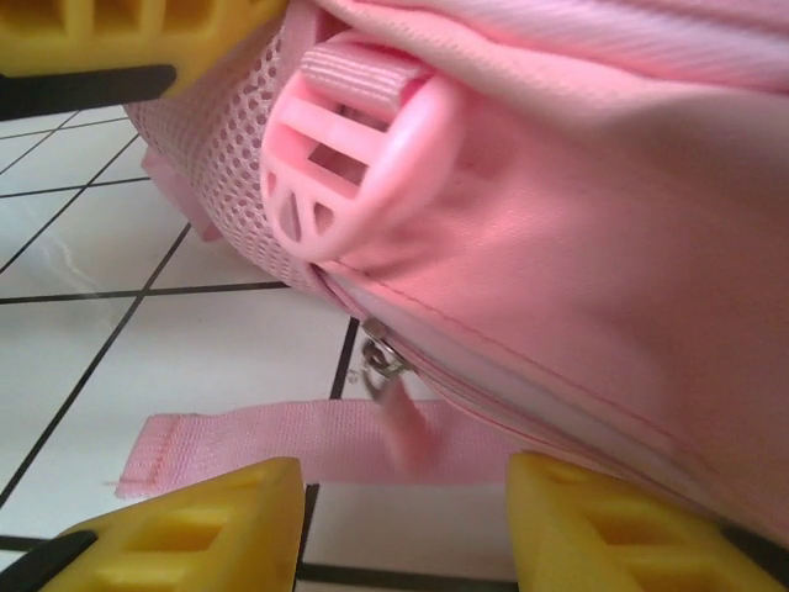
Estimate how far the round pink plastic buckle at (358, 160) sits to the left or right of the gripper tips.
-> left by 7 millimeters
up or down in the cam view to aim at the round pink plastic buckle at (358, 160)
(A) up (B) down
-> A
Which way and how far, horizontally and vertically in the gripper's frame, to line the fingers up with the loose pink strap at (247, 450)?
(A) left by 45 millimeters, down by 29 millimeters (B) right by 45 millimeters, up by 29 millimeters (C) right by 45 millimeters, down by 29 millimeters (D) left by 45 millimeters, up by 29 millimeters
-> A
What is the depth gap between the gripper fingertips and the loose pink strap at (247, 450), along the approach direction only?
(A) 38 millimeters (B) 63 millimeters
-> A
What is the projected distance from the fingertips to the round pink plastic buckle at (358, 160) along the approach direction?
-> 6 millimeters
